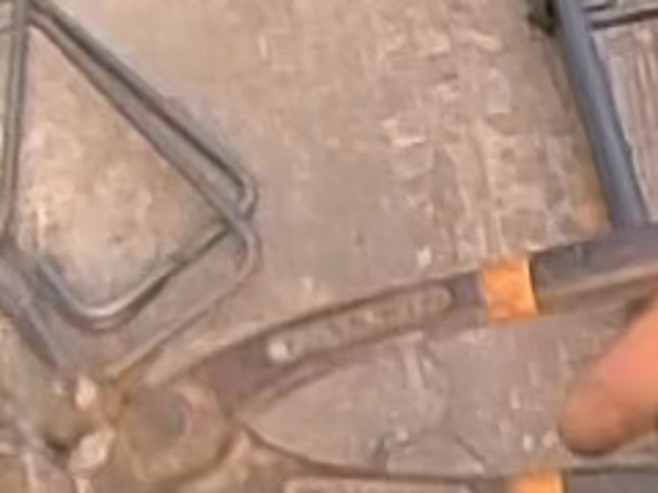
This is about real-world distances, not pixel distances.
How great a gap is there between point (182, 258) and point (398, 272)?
0.073 m

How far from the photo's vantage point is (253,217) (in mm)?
617

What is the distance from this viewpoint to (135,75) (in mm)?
661

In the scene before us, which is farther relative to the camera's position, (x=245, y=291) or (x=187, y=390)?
(x=245, y=291)

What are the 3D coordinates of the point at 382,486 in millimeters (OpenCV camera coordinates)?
(11, 47, 351)

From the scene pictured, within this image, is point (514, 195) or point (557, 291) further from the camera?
point (514, 195)

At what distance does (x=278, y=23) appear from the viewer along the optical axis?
2.186 feet

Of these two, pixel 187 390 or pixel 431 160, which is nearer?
pixel 187 390

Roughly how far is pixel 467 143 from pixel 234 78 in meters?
0.091

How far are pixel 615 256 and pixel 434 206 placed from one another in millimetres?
266

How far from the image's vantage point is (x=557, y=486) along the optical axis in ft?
1.125

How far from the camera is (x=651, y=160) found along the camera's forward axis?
607 millimetres

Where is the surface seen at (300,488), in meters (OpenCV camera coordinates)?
(-0.005, 0.047, 0.355)

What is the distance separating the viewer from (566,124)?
0.621 metres

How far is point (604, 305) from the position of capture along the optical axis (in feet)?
1.154

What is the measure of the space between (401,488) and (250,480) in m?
0.030

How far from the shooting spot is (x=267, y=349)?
35.9 centimetres

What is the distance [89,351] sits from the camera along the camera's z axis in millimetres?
598

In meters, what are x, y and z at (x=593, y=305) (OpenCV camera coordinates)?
(0.053, 0.012, 0.353)

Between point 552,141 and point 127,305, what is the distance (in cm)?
15.6

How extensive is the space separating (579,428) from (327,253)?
0.260 m
